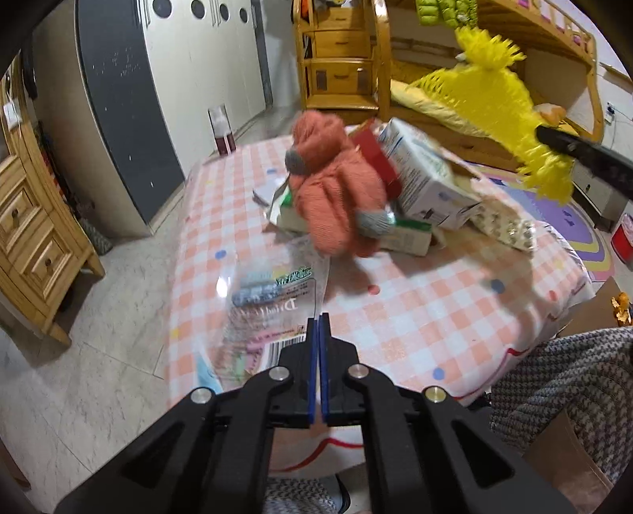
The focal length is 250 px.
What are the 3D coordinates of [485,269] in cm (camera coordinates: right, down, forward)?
(15.1, 0.9, 18.2)

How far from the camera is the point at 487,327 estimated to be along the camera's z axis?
145 millimetres

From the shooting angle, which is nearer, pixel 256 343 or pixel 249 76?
pixel 256 343

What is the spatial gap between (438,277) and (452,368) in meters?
0.08

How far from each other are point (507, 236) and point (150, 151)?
4.052 ft

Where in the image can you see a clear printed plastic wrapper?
(269,312)

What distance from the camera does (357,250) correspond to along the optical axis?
0.566 ft

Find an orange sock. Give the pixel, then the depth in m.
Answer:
(337,189), 0.170 m

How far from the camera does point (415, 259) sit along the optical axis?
0.643 ft

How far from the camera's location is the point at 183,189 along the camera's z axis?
1.15m

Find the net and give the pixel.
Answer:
(496, 101)

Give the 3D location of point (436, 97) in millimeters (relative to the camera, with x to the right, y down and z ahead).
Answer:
(125, -169, 195)

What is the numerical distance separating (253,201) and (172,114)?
44.93 inches

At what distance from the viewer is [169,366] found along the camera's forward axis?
150 mm

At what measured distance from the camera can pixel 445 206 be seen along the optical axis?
0.17 meters

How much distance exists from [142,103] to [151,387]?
1.10m

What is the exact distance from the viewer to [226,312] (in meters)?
0.17

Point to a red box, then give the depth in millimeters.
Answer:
[373, 153], 179 millimeters

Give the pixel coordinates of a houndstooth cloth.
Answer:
(564, 380)

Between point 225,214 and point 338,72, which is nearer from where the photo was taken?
point 225,214

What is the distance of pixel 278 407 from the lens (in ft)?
0.21

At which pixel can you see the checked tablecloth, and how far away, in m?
(436,316), 0.158 m

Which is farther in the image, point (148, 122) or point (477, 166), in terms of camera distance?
point (477, 166)
